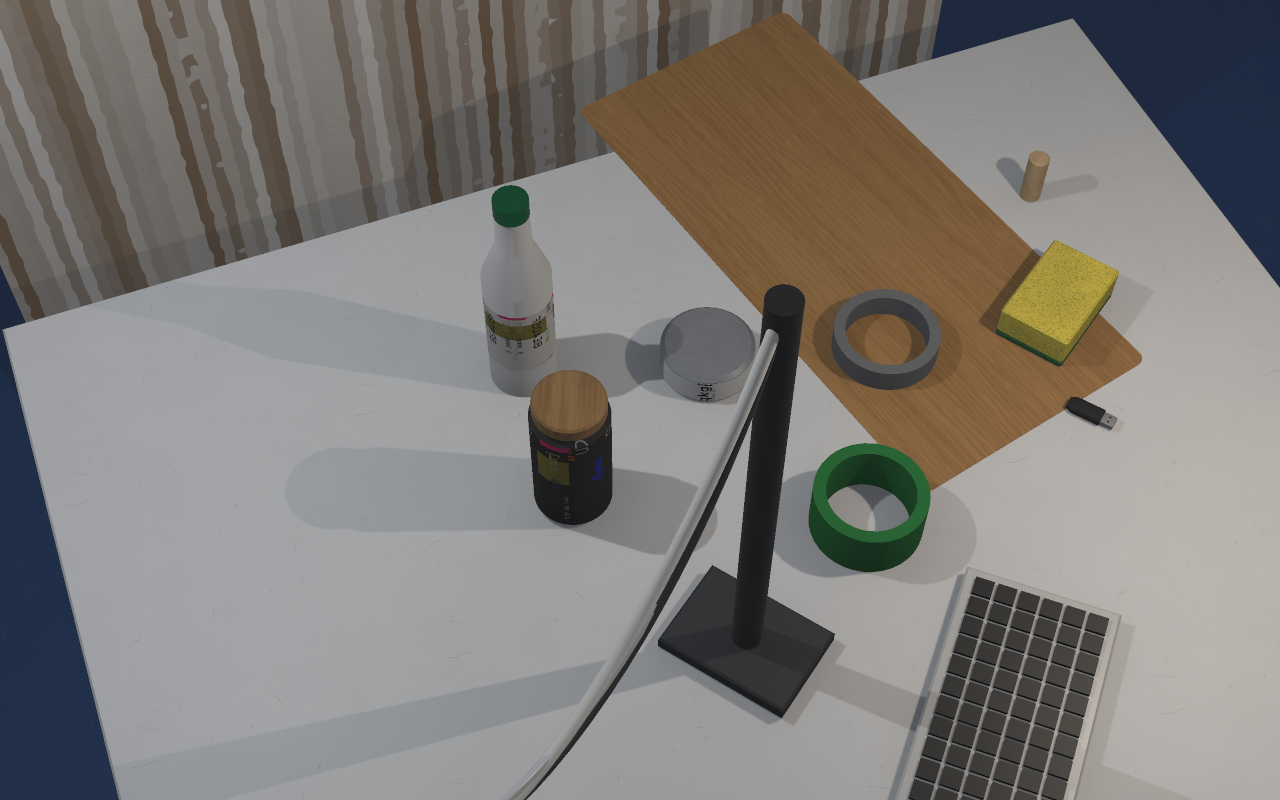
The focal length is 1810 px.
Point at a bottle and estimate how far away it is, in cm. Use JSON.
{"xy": [517, 299], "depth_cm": 150.2}
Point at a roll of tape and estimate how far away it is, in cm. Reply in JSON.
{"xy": [880, 474], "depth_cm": 154.7}
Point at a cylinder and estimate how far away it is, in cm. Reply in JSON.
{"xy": [1034, 176], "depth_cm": 172.1}
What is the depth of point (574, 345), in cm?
164.9
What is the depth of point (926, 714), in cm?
142.5
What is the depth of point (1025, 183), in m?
1.736
